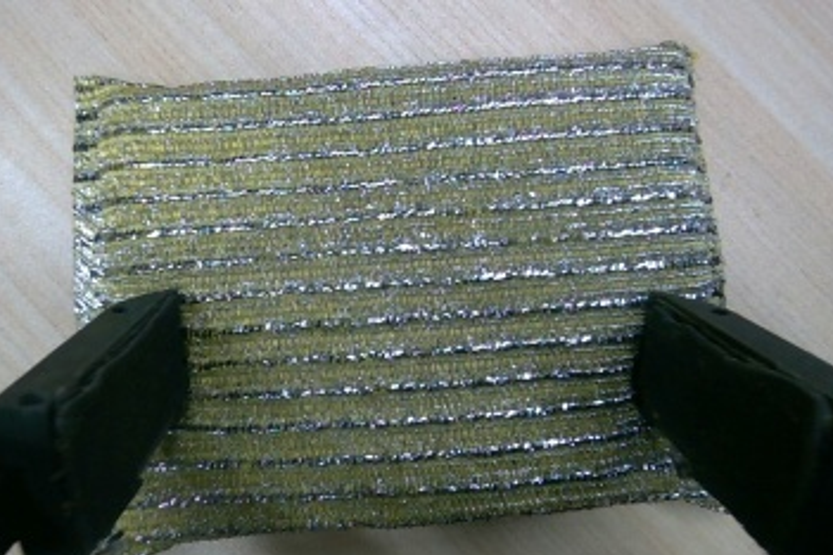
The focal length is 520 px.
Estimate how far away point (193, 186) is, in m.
0.105
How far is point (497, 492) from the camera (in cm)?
10.0
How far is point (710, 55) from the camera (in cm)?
11.4
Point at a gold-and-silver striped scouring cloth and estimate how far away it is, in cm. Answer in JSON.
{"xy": [416, 226], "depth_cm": 10.4}
